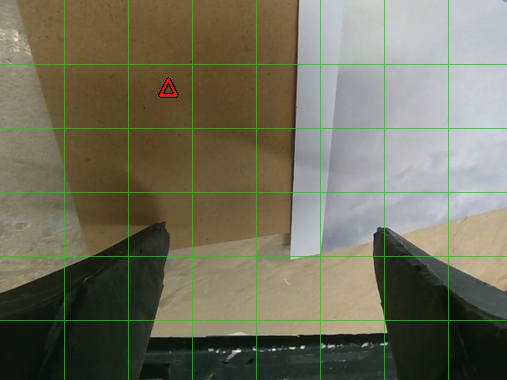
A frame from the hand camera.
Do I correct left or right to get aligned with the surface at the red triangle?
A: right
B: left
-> B: left
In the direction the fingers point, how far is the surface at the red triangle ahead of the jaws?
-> 0.023 m.
